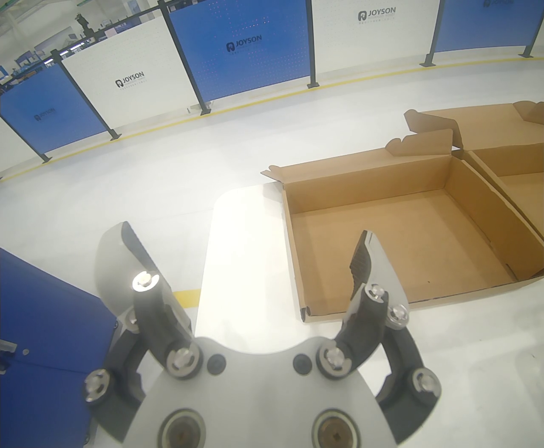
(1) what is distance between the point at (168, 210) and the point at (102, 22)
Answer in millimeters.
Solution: around 2853 millimeters
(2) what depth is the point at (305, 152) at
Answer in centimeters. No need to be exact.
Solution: around 174 centimeters
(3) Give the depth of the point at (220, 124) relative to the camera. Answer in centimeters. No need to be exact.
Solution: around 247 centimeters
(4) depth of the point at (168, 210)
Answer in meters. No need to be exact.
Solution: around 1.66 meters
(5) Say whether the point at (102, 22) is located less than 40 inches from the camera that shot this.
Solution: no
